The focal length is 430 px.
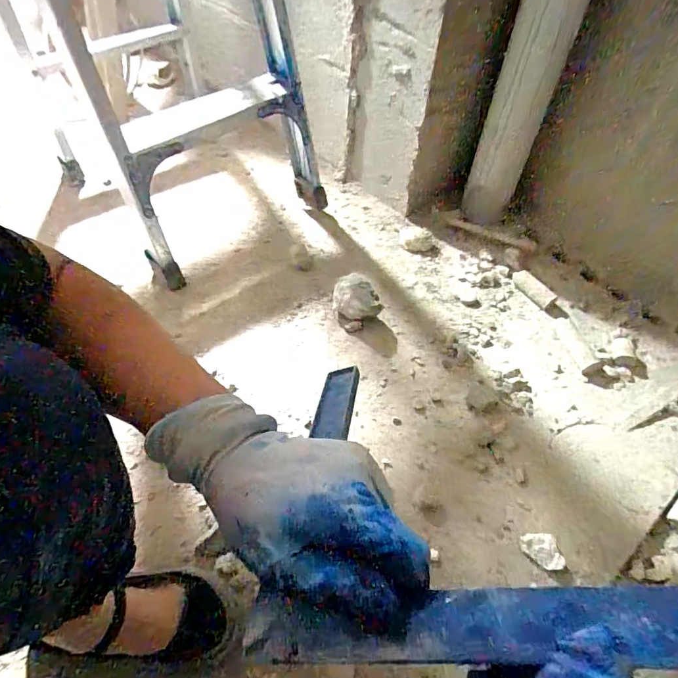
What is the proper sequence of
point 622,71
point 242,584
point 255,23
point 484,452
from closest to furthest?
point 242,584 < point 484,452 < point 622,71 < point 255,23

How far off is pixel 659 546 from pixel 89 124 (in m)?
1.33

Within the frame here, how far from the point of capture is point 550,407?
0.76m

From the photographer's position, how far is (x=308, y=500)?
19.7 cm

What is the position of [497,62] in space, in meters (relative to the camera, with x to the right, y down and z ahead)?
(0.310, -0.541, 0.851)

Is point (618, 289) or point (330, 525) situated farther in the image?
point (618, 289)

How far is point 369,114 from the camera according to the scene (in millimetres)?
1015

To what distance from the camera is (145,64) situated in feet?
4.53

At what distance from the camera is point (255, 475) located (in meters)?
0.21

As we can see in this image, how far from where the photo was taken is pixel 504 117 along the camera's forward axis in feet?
3.08

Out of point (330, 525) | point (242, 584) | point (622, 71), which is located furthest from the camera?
point (622, 71)

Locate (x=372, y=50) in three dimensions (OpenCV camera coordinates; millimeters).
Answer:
(67, -567, 857)

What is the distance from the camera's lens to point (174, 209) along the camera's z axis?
41.35 inches

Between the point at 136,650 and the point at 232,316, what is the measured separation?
540mm

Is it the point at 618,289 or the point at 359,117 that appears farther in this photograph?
the point at 359,117

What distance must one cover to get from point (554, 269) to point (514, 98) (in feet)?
1.21

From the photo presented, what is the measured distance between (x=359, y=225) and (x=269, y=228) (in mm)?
218

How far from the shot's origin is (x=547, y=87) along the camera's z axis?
0.88 meters

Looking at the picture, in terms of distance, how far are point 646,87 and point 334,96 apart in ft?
2.09

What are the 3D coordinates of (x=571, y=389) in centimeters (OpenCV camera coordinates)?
(42.2, 9.2, 78.0)

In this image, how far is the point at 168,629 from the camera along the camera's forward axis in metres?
0.50

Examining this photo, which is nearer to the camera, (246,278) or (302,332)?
(302,332)

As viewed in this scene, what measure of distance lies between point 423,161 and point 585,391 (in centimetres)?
60.8
